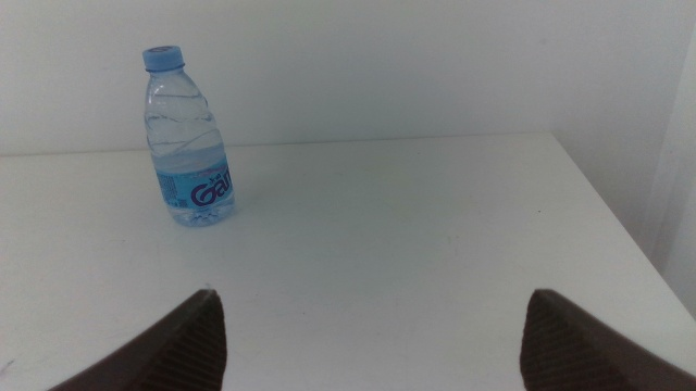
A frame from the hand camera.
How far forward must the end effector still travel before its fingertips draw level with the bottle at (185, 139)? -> It's 33.1 cm.
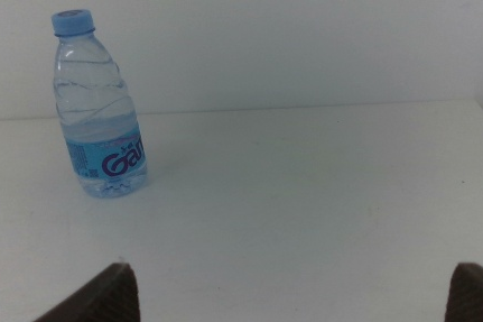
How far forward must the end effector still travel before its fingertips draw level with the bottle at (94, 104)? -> It's 33.0 cm.
